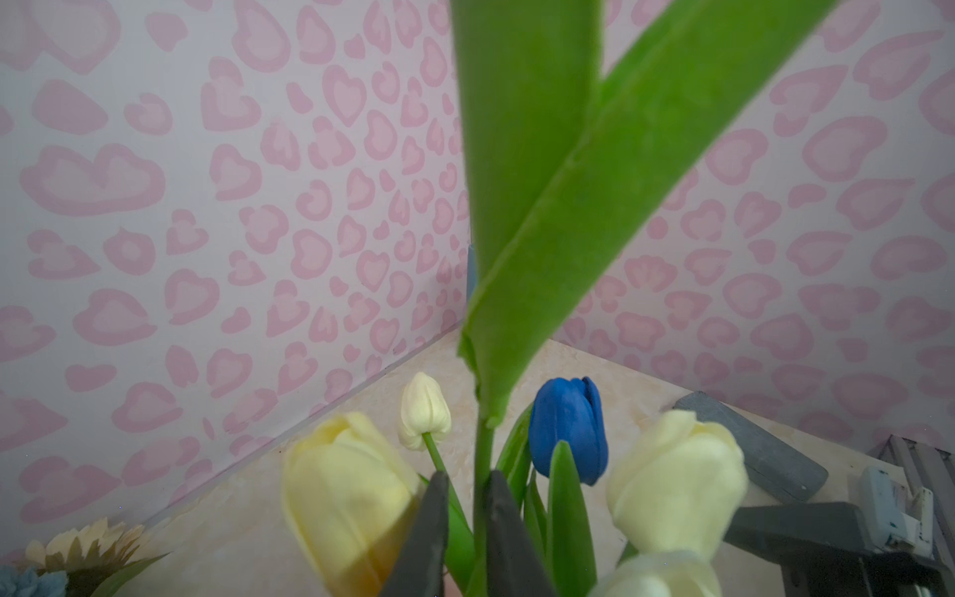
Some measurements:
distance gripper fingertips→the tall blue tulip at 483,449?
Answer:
0.012 m
